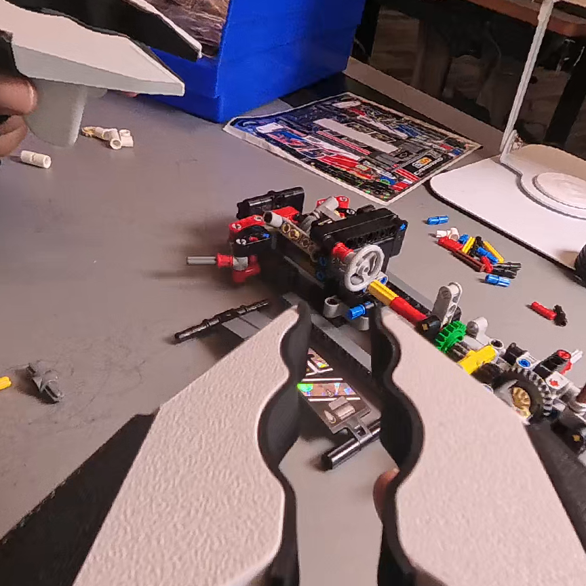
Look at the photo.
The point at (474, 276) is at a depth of 13.9 in.
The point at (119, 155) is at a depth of 16.6 in.
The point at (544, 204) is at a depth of 17.6 in.
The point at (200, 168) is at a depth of 16.7 in.
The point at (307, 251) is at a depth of 10.8 in.
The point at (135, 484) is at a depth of 3.2 in.
